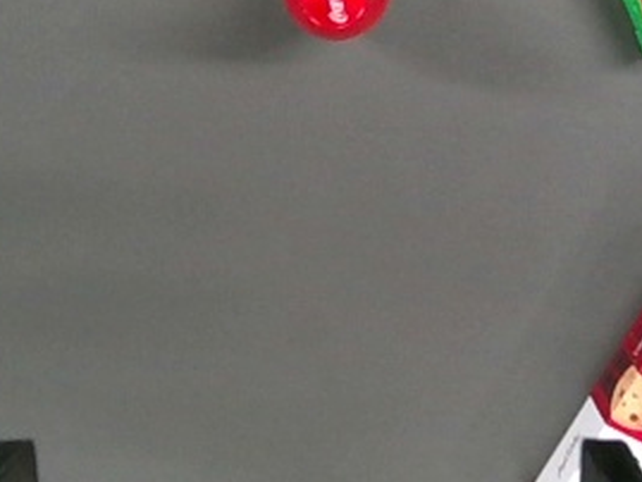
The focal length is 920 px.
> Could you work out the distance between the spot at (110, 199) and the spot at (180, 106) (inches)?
about 2.9 inches
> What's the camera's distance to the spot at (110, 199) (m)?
about 0.577 meters
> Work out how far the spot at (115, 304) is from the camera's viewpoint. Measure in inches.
about 23.6 inches
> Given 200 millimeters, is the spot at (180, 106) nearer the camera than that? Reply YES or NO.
NO
